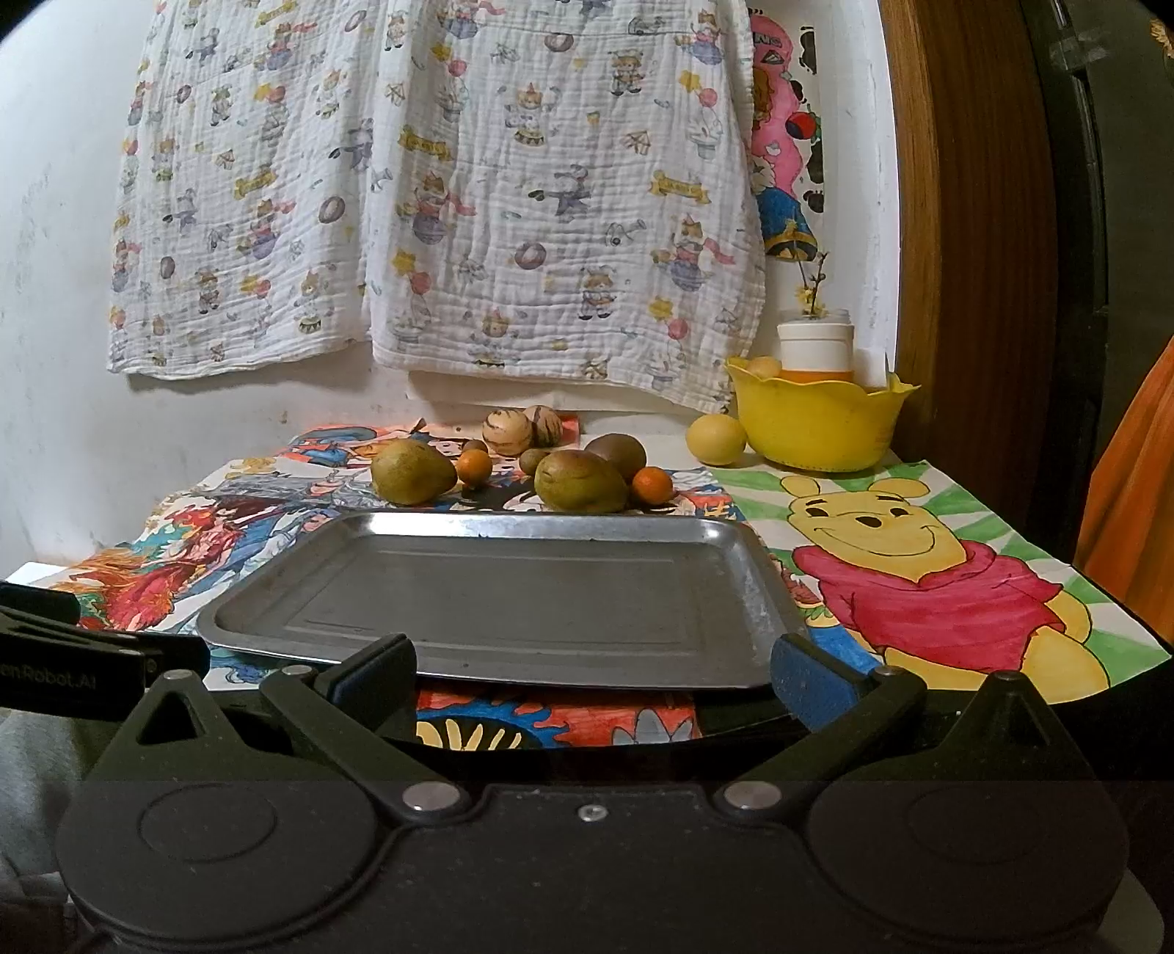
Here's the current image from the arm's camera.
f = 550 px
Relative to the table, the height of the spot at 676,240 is 23.7 cm.
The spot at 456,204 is 28.2 cm above the table.
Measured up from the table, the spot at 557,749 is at 0.0 cm.
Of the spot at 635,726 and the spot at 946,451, the spot at 635,726 is lower.
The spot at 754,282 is 19.5 cm above the table.
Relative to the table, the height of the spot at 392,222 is 26.0 cm.
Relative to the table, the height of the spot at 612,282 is 18.4 cm.
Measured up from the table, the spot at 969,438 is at 4.9 cm.
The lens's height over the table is 15.4 cm.
